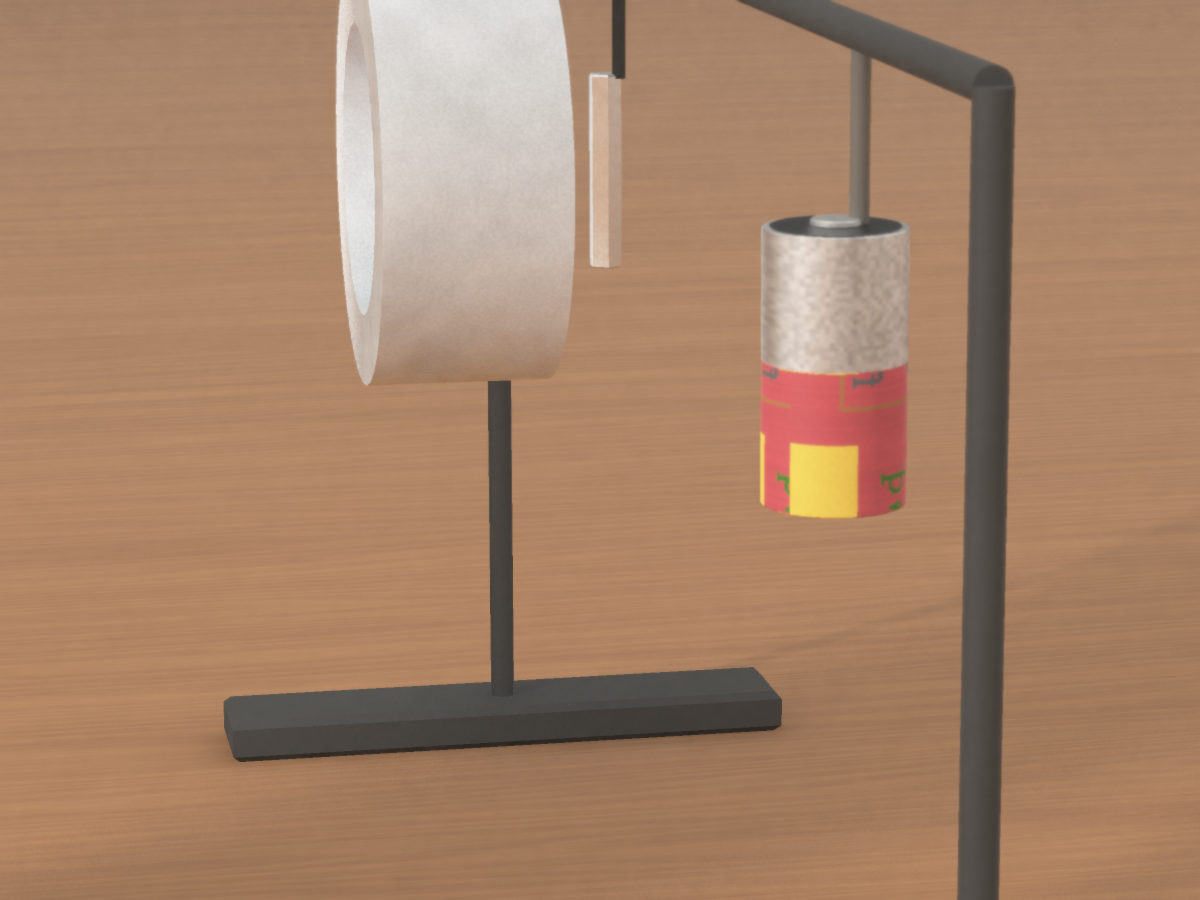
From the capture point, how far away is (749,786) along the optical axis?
102.5 cm

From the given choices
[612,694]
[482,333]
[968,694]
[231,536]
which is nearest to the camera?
[968,694]

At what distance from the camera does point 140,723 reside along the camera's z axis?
42.81 inches

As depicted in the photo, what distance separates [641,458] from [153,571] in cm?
24.3

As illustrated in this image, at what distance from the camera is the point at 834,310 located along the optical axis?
63.6 centimetres

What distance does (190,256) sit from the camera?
1.91 m

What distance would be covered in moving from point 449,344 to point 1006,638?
0.31m

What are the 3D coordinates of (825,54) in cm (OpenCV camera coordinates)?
(17.2, -30.2, 281.0)

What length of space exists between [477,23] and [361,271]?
97 millimetres

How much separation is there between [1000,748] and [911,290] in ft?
4.02

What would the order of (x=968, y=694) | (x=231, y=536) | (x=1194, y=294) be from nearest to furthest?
(x=968, y=694) < (x=231, y=536) < (x=1194, y=294)

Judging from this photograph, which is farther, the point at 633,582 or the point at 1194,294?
the point at 1194,294

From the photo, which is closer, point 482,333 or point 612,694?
point 482,333

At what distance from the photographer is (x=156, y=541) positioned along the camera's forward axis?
1.31 m

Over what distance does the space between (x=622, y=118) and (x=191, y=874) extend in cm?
153.0

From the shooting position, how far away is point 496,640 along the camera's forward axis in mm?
1067

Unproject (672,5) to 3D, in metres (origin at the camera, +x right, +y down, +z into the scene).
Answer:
(0.063, -0.384, 3.187)

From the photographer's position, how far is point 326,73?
8.864ft

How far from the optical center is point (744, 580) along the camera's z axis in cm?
124.9

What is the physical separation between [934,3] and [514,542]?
6.445 feet

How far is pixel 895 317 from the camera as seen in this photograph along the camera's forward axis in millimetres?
641

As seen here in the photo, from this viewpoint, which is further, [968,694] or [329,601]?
[329,601]

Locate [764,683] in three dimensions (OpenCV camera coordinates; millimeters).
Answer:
(48, 69, 1083)
